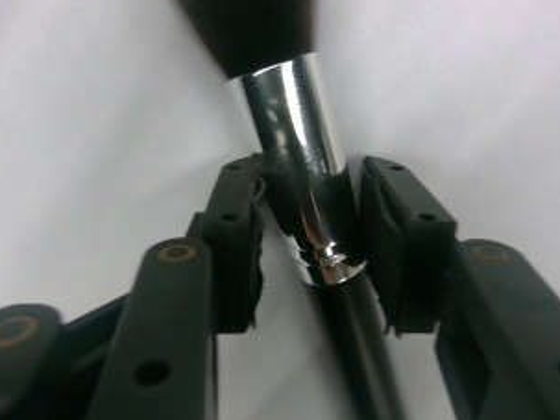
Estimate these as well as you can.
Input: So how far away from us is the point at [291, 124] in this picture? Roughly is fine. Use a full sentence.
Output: The distance from the camera to the point at [291, 124] is 3 inches.
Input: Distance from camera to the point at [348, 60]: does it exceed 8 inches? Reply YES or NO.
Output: NO
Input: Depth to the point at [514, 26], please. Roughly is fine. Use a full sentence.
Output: The camera is separated from the point at [514, 26] by 4 inches.
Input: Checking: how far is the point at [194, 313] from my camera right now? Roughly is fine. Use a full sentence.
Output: Seen from the camera, the point at [194, 313] lies at a depth of 2 inches.
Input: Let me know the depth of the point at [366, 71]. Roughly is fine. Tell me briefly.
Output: The scene depth at the point at [366, 71] is 4 inches.
